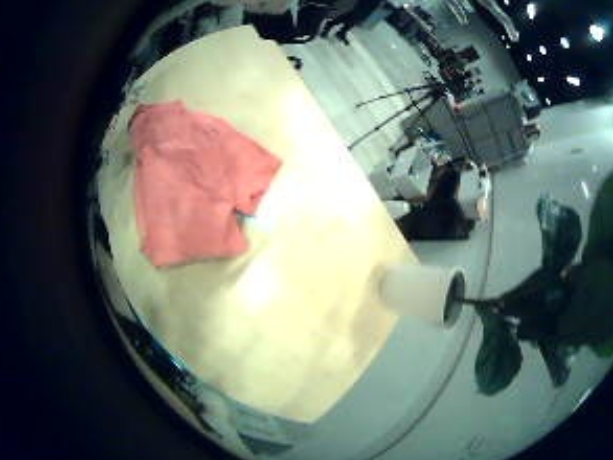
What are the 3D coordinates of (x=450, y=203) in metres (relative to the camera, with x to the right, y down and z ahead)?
(0.951, -0.147, 0.740)

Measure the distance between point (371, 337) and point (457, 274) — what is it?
13.18 inches

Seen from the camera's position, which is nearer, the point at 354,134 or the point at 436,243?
the point at 436,243

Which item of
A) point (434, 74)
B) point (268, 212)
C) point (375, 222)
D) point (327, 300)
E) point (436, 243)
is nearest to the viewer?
point (268, 212)

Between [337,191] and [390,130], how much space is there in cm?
170.8

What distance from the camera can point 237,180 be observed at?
32.2cm

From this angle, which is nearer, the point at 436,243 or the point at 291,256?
the point at 291,256

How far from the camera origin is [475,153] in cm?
88.4

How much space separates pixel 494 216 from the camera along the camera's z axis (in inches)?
24.48

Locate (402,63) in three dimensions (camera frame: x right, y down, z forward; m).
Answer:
(1.575, -3.388, 1.629)

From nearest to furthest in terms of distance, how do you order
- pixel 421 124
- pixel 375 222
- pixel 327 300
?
pixel 327 300
pixel 375 222
pixel 421 124

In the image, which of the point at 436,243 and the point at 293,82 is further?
the point at 436,243

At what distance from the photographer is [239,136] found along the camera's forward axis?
0.326 meters

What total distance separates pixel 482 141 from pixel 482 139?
25 millimetres

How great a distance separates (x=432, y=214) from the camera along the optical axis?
37.67 inches

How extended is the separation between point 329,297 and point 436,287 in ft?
0.874

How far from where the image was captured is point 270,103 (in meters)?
0.348

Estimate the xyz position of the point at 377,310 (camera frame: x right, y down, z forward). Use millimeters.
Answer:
(202, 266, 444)

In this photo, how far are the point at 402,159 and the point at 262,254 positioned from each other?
133.1 cm

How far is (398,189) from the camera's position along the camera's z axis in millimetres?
1128

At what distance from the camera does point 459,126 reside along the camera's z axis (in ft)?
2.846

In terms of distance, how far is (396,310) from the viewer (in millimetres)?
388

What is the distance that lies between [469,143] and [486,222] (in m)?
1.010
